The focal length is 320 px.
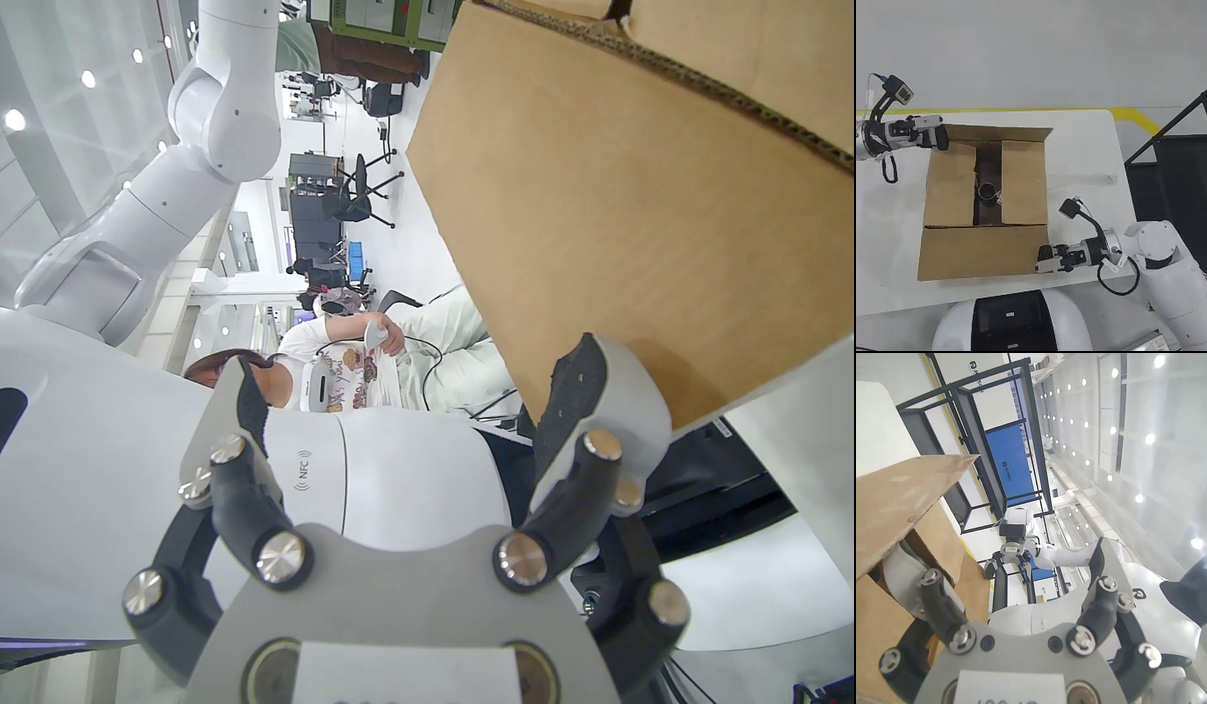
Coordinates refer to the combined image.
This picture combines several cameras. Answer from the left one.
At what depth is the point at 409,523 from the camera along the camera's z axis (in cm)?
30.2

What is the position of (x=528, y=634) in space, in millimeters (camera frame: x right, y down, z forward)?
(18, 47, 48)

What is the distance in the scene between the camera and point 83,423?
22.7 cm

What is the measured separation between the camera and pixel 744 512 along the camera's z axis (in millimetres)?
447

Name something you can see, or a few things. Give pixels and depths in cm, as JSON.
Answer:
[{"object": "cardboard", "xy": [634, 200], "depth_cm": 10.9}]

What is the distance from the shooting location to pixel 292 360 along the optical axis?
101.8 centimetres

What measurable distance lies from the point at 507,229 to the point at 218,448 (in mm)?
162

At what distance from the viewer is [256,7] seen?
29.0cm

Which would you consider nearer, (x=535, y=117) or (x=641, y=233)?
(x=641, y=233)

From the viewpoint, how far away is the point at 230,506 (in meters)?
0.07

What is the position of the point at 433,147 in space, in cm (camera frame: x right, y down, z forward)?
(1.4, -16.2, 25.9)

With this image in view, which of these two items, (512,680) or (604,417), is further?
(604,417)

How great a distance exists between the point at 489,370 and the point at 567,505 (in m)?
0.80

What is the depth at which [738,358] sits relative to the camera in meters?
0.08

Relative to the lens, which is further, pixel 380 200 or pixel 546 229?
pixel 380 200

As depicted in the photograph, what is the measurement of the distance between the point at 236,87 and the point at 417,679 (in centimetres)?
48.2

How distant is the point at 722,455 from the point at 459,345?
61.2cm

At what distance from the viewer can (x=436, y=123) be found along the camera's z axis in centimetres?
25.3
